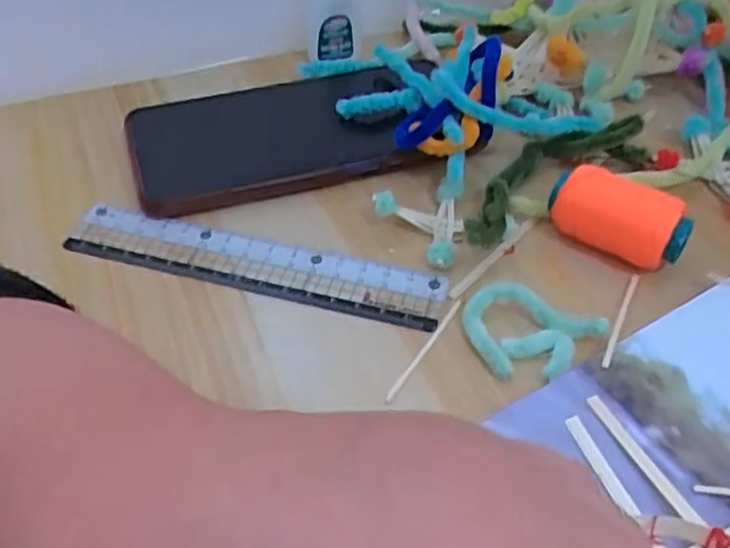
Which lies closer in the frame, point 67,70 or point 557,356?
point 557,356

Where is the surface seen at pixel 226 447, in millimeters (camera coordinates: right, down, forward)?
(-29, 36, 146)

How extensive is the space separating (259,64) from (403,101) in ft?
0.34

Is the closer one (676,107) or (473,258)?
(473,258)

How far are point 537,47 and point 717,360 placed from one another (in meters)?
0.22

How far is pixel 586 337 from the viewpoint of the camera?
25.8 cm

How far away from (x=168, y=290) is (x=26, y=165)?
116mm

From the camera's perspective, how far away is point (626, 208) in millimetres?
277

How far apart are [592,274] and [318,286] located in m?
0.11

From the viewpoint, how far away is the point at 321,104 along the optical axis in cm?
38.9

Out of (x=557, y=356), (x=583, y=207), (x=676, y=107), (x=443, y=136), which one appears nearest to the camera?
(x=557, y=356)

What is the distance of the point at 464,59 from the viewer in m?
0.36

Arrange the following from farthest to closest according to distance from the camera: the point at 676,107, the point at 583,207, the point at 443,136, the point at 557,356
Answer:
1. the point at 676,107
2. the point at 443,136
3. the point at 583,207
4. the point at 557,356

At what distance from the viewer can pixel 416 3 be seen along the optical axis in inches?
16.42

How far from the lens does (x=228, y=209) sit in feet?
1.03

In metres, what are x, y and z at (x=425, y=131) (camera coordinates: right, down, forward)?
(0.027, -0.064, 0.318)

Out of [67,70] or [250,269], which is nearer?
[250,269]

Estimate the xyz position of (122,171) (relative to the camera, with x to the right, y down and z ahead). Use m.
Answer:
(-0.115, -0.048, 0.334)

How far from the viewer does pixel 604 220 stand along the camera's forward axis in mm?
281

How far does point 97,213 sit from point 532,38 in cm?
25.3

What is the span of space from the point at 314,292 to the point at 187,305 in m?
0.05

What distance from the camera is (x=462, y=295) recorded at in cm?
27.8

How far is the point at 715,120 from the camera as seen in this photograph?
35.2 cm
